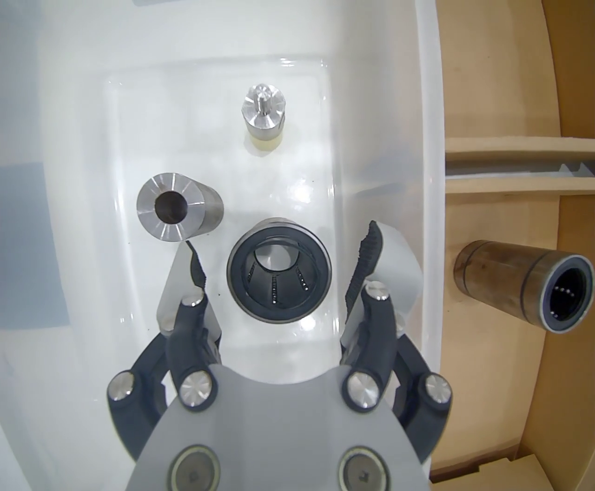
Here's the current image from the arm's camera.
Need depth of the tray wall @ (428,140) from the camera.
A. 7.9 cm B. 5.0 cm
A

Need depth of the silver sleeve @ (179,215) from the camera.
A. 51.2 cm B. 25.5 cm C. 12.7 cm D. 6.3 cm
C

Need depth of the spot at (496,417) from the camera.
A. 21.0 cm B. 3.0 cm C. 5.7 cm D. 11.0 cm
A

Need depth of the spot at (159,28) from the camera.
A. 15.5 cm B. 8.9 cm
A

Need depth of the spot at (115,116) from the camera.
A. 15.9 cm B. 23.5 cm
A

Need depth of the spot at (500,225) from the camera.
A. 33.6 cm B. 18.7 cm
B

